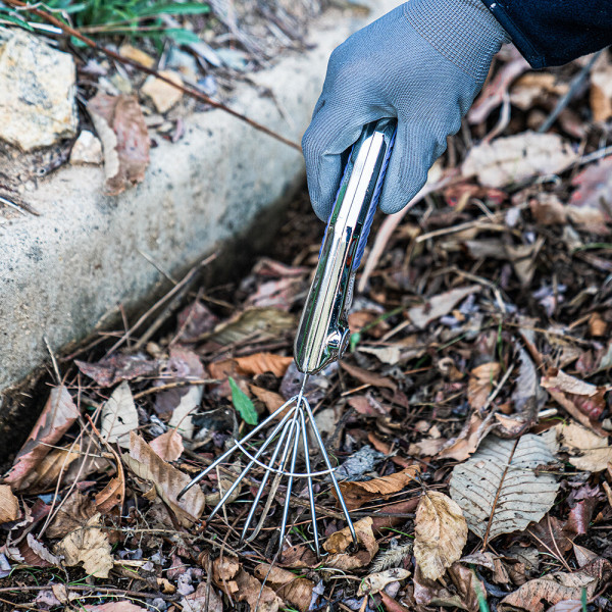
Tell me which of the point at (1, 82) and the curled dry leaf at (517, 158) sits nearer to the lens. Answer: the point at (1, 82)
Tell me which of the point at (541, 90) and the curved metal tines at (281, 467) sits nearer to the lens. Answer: the curved metal tines at (281, 467)
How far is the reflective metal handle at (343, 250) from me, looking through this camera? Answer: about 54.5 cm
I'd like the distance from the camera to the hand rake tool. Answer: about 55.5 cm
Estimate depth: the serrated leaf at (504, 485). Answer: about 59.1 cm
